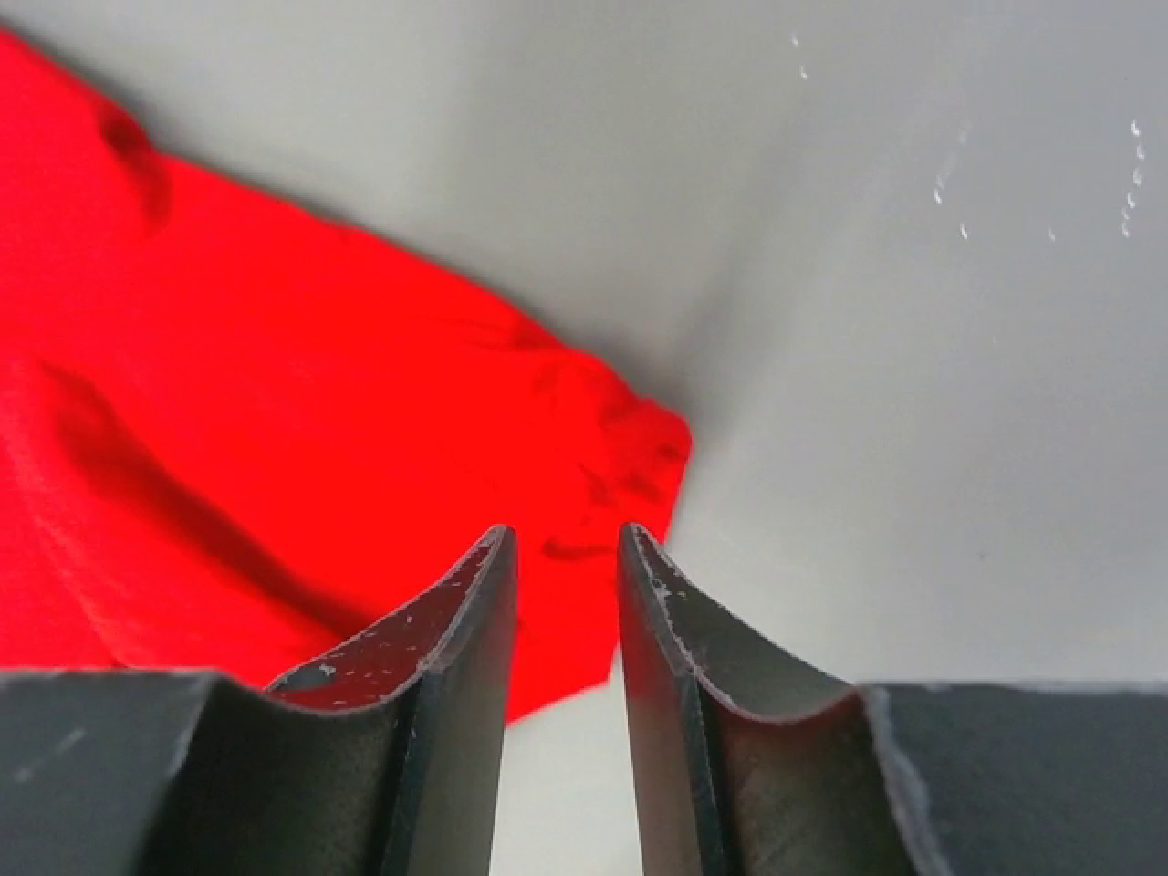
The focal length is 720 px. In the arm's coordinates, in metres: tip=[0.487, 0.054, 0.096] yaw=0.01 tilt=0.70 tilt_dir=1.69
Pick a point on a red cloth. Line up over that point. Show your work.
Red cloth: at (269, 418)
Going straight down, the gripper lands at: (586, 478)
Gap right in the image ≈ -0.100 m
Gap up in the image ≈ 0.014 m
Image right, in the arm's axes = (cos(yaw), sin(yaw)) = (cos(0.01), sin(0.01)) = (1.000, 0.010)
Image up, in the arm's axes = (-sin(yaw), cos(yaw)) = (-0.010, 1.000)
Move = gap right · image right + gap up · image up = -0.100 · (1.000, 0.010) + 0.014 · (-0.010, 1.000) = (-0.100, 0.013) m
New position = tip + move = (0.487, 0.054) + (-0.100, 0.013) = (0.387, 0.067) m
Distance to move = √((-0.100)² + 0.013²) = 0.101 m
Lined up already (within 0.02 m)? 0.101 ≥ 0.02, so no
